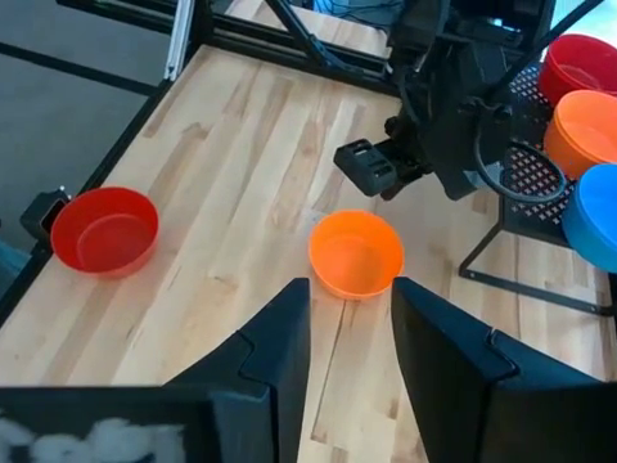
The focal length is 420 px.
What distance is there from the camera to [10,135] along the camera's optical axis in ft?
5.376

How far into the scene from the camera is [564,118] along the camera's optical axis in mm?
483

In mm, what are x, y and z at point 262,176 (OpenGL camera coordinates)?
(-66, 80, -615)

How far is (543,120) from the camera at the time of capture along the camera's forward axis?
54.2 centimetres

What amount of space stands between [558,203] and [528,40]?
0.776ft

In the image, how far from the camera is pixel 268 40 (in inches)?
29.92

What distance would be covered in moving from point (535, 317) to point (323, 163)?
365 millimetres

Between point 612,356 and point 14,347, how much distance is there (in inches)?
28.08

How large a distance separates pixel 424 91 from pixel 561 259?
0.396 metres

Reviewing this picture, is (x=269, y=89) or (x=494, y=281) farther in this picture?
(x=269, y=89)

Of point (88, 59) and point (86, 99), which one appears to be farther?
point (88, 59)

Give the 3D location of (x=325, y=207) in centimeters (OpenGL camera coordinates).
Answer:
(2.5, 3.4, -59.9)

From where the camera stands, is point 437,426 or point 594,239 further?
point 594,239

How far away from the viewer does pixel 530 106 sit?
554 millimetres

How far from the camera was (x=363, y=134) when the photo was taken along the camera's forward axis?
68.3cm

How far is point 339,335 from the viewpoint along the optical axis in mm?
505

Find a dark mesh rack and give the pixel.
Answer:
(537, 174)

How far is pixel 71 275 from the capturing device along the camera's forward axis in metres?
0.508
